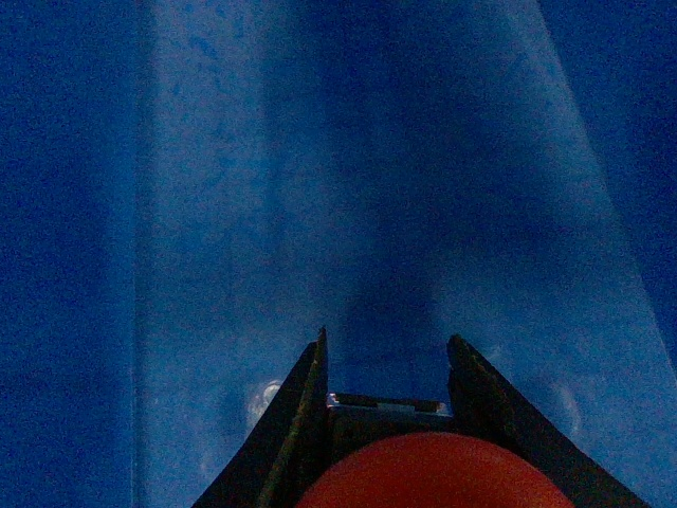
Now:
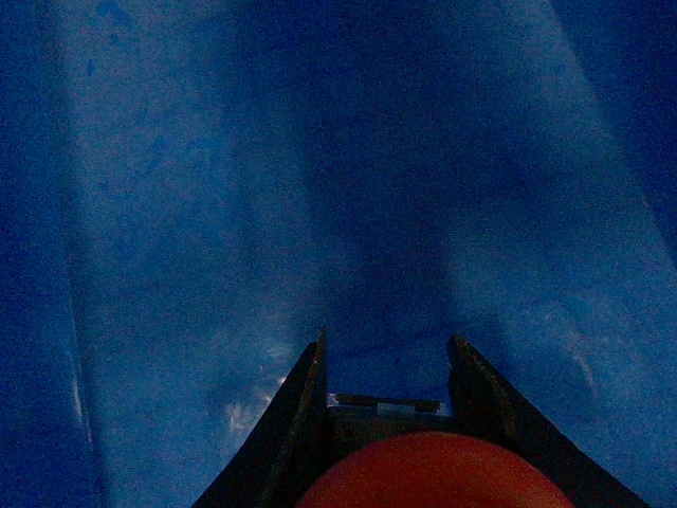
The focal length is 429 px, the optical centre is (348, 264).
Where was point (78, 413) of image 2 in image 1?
[127, 373]
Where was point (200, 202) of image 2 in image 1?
[253, 212]
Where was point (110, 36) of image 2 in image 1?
[197, 64]
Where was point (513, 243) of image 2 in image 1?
[515, 284]
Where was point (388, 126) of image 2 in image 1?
[421, 170]
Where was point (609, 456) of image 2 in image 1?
hidden
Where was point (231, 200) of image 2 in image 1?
[279, 213]
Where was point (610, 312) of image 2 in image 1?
[592, 354]
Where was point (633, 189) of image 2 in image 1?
[624, 252]
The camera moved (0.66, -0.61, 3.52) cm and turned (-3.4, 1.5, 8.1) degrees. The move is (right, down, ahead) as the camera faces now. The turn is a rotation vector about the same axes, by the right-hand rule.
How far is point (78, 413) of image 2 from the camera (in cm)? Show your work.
Same point in image 1: (127, 373)
Lens distortion: small
Corrected for the turn = (127, 373) rotated by (3.4, -1.5, -8.1) degrees = (132, 378)
Parallax in x = 132 - 78 = 54 px
Pixels from centre = 132 - 348 = -216 px
Depth = (focal length * move right - pixels from centre * move ahead) / parallax = (429 * 0.66 - (-216) * 3.52) / 54 = (283.14 - (-760.32)) / 54 = 1043.46 / 54 = 19.3 cm
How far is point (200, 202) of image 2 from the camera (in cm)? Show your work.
Same point in image 1: (253, 212)
Lens distortion: small
Corrected for the turn = (253, 212) rotated by (3.4, -1.5, -8.1) degrees = (232, 201)
Parallax in x = 232 - 200 = 32 px
Pixels from centre = 232 - 348 = -116 px
Depth = (focal length * move right - pixels from centre * move ahead) / parallax = (429 * 0.66 - (-116) * 3.52) / 32 = (283.14 - (-408.32)) / 32 = 691.46 / 32 = 21.6 cm
